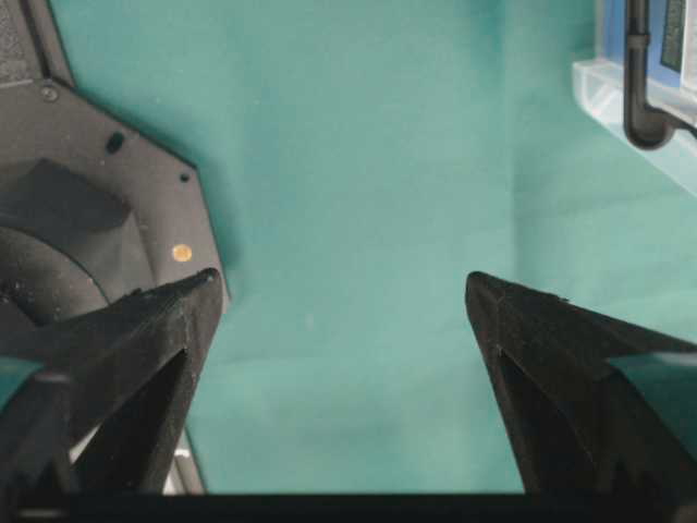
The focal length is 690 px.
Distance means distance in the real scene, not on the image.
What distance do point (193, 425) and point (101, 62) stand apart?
0.247 metres

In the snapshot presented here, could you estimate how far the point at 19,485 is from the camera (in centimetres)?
8.6

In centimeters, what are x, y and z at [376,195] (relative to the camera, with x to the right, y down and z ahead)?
(2.3, -3.6, 40.9)

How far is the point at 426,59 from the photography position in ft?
1.230

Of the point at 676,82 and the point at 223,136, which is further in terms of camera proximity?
the point at 223,136

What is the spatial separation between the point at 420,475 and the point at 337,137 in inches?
10.45

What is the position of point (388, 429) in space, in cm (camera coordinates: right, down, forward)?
(3.6, 12.2, 49.0)

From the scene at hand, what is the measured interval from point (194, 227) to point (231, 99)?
0.246 feet

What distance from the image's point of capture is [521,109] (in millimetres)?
391

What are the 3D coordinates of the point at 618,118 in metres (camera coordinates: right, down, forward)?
(0.140, -0.069, 0.346)

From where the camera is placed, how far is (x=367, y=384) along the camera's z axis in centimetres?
47.0

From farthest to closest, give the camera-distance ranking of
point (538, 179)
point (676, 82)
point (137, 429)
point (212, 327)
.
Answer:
point (538, 179)
point (676, 82)
point (212, 327)
point (137, 429)

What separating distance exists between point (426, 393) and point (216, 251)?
0.180 meters

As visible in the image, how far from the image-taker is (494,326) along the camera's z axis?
14.6cm

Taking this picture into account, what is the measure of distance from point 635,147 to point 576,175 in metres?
0.111

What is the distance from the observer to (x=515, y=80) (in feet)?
1.258

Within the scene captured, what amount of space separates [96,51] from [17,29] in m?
0.038

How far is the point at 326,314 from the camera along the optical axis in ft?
1.453

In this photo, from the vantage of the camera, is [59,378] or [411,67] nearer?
[59,378]

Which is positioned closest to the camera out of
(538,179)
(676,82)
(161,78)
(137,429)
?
(137,429)

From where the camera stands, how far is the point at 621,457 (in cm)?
9.2

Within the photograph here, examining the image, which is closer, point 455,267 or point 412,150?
point 412,150

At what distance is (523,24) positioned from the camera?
1.215 feet
